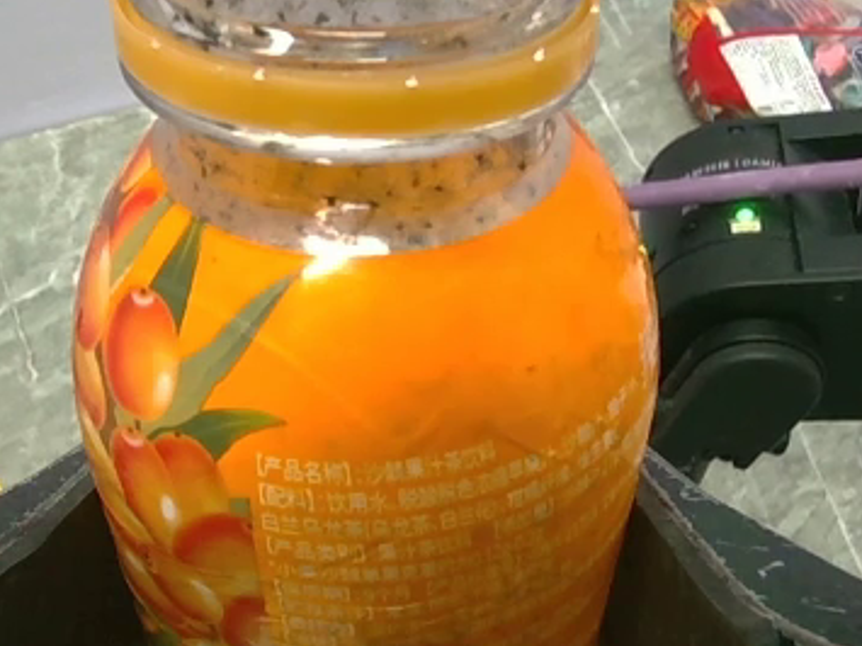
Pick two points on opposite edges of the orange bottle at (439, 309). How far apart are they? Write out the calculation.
Real span ~ 6.0 cm
Edge pixels: (76, 309), (654, 309)
Span in pixels = 654 - 76 = 578 px
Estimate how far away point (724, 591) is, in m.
0.092
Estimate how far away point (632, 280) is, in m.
0.099
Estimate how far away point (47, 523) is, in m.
0.103
